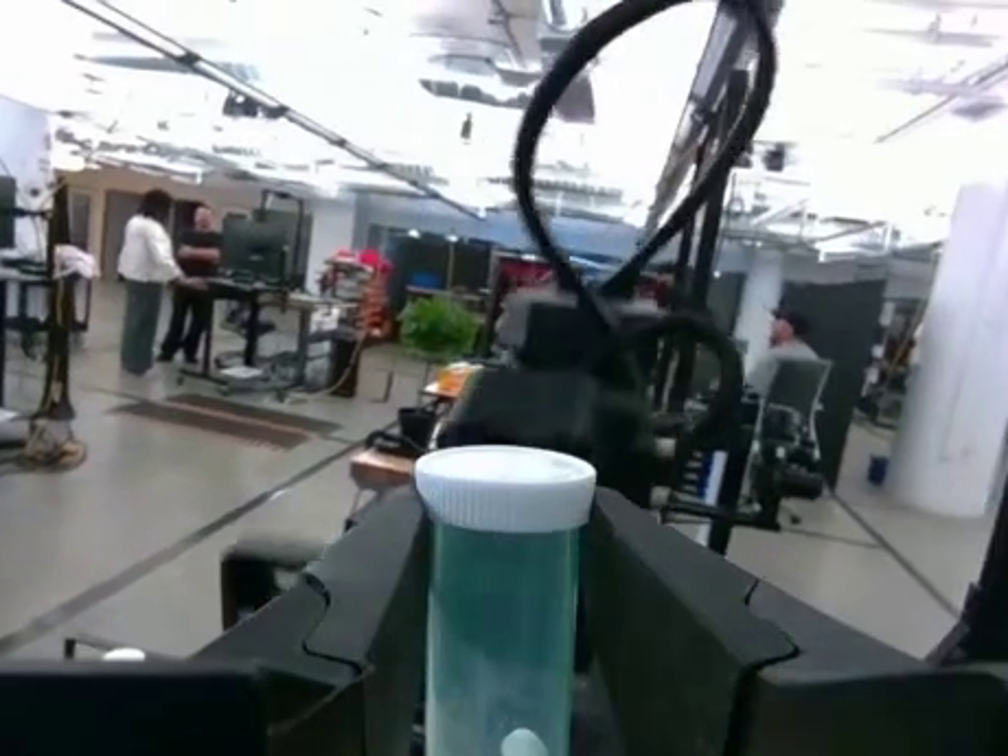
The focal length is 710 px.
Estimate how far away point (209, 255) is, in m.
5.448
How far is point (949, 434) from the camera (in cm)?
475.7
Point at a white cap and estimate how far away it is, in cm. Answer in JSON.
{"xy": [494, 489], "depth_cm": 9.6}
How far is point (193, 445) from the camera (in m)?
4.292
